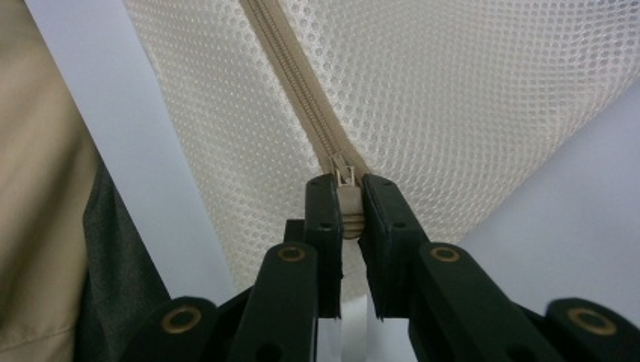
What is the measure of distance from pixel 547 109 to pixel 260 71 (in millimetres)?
127

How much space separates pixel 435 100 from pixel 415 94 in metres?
0.010

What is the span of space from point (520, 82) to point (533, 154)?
0.033 m

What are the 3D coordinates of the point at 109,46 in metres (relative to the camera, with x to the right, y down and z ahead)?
(-0.115, -0.074, 0.178)

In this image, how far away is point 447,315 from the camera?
2.17 inches

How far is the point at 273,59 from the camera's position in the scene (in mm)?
105

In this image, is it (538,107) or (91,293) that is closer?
(538,107)

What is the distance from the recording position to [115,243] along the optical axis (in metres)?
0.206

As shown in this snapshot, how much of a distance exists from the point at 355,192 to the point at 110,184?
0.185 m

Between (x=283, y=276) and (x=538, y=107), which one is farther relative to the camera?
(x=538, y=107)

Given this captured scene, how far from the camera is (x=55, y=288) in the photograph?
0.649 ft

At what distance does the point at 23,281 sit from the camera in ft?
0.613

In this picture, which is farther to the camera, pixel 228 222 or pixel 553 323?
pixel 228 222

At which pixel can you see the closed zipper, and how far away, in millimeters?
(292, 68), 104 millimeters

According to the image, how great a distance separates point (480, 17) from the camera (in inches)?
6.01

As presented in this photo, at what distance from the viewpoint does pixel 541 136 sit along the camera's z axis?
0.145m

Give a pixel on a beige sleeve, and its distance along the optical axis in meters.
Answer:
[36, 187], 0.188 meters

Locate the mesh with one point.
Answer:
(470, 91)

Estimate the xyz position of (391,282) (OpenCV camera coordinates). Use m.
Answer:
(0.017, 0.024, 0.076)

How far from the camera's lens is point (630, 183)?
0.158 metres
